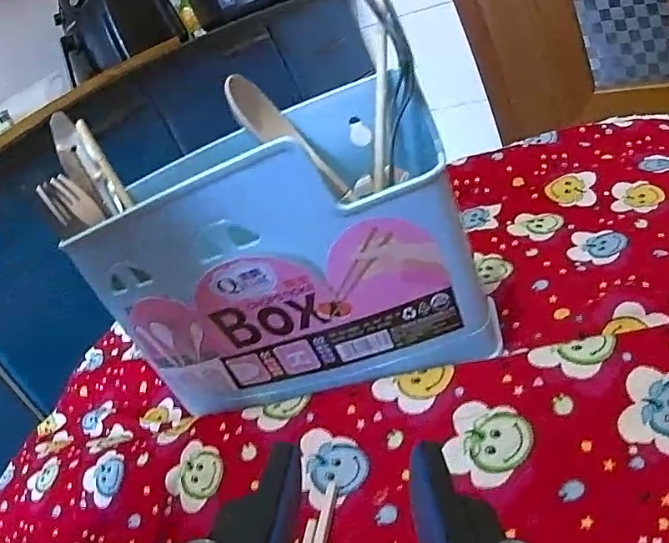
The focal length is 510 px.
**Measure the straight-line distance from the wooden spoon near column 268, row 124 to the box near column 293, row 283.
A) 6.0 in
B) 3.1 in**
B) 3.1 in

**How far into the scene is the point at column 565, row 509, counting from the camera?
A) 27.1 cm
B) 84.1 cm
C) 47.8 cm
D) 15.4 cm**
D) 15.4 cm

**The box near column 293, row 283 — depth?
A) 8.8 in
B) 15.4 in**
A) 8.8 in

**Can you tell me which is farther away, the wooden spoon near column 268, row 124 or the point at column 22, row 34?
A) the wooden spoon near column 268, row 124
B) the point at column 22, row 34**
B) the point at column 22, row 34

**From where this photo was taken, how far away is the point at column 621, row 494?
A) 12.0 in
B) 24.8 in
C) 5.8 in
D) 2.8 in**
C) 5.8 in

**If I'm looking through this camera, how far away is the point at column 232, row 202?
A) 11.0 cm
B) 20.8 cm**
B) 20.8 cm

